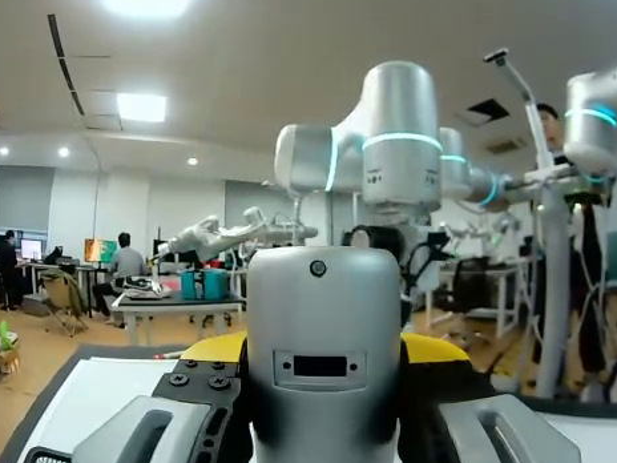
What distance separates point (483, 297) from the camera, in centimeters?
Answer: That's 246.4 cm.
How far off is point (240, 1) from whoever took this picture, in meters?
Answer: 1.411 m.
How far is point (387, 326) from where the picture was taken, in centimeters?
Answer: Approximately 7.7 cm.
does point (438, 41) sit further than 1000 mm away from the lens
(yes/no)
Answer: Yes
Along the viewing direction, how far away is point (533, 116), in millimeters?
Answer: Its depth is about 720 mm.
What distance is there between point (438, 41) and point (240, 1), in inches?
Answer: Just about 61.7 in.
